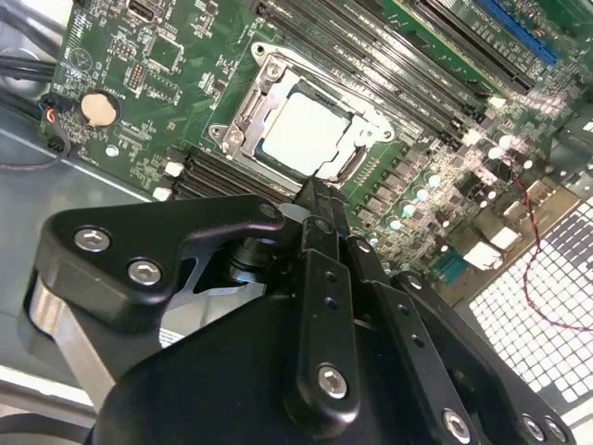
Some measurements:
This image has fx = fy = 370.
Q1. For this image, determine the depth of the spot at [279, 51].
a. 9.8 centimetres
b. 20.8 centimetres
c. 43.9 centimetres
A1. b

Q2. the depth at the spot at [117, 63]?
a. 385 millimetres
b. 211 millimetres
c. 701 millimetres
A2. b

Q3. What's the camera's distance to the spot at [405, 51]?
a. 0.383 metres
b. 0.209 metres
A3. b

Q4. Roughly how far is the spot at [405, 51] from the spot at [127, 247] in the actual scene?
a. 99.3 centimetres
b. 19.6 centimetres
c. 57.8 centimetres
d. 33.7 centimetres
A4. b

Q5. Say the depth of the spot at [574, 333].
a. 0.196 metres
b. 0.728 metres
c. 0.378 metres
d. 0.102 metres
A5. a

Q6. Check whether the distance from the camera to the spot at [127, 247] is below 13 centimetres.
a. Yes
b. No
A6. a

